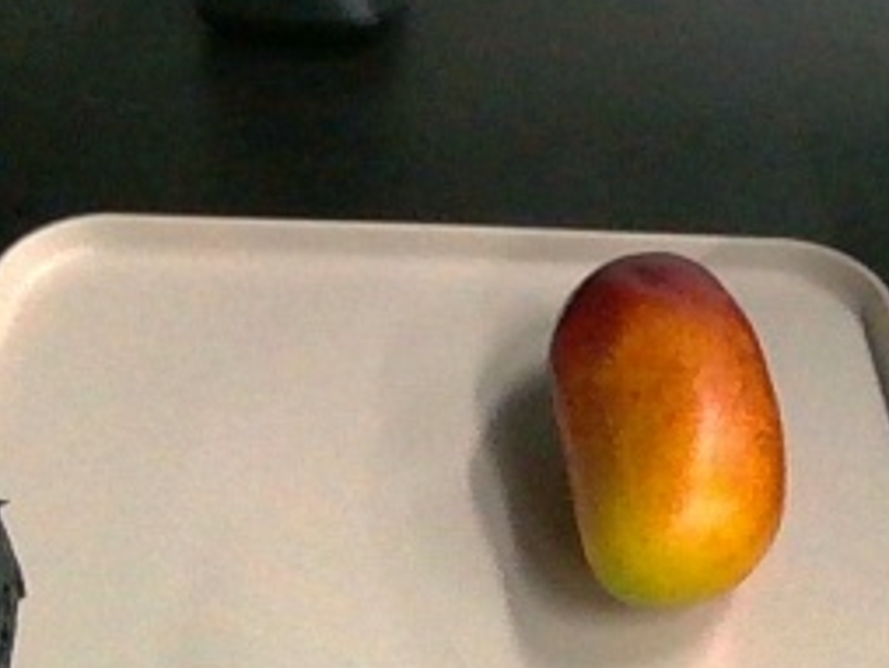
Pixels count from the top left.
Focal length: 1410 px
Q1. Along the viewing direction, how far away is the mango in centimeters? Answer in a sentence.
A1. Along the camera's viewing axis, the mango is 36.6 cm out.

Q2. gripper aperture needed for the mango in centimeters? Answer in a sentence.
A2. For the mango, the width is 5.6 cm.

Q3. What is the distance between the camera and the beige tray in centimeters? Answer in a sentence.
A3. The camera is separated from the beige tray by 42.6 cm.

Q4. need distance the beige tray @ x=264, y=442 to the mango @ x=663, y=386
[centimeters] Answer in a sentence.
A4. Between the beige tray @ x=264, y=442 and the mango @ x=663, y=386, the distance is 12.9 cm.

